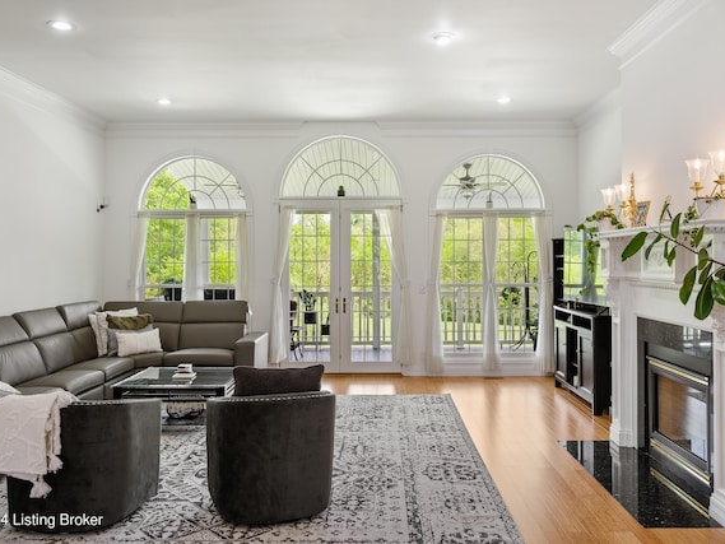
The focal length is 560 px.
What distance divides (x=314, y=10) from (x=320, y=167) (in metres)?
3.44

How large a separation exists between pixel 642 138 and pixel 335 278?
412 centimetres

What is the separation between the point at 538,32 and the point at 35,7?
3.63 metres

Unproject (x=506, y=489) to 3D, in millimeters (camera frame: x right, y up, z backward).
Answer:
(916, -1386, -3561)

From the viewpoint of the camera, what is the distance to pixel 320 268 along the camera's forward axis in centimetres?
737

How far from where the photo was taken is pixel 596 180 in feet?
21.1

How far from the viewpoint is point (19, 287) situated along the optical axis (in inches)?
220

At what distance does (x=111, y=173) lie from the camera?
730 centimetres

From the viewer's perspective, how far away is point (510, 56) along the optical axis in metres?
4.83

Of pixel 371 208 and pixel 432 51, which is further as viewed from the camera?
pixel 371 208

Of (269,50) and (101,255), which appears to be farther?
(101,255)

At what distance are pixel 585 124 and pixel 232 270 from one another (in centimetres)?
477

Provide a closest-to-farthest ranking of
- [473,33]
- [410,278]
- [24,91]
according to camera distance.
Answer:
[473,33]
[24,91]
[410,278]

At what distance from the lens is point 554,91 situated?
5.82 metres

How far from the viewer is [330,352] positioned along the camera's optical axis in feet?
24.1

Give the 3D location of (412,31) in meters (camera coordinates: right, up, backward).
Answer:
(0.38, 1.84, -4.30)

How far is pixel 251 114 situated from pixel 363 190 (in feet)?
5.54

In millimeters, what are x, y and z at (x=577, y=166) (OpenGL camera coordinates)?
(2731, 1340, -7085)

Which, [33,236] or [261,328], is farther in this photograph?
[261,328]

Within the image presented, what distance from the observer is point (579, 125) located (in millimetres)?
6949

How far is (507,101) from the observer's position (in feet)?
20.3

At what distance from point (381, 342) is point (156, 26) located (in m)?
4.55

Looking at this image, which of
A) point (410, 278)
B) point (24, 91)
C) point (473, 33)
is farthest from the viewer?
point (410, 278)
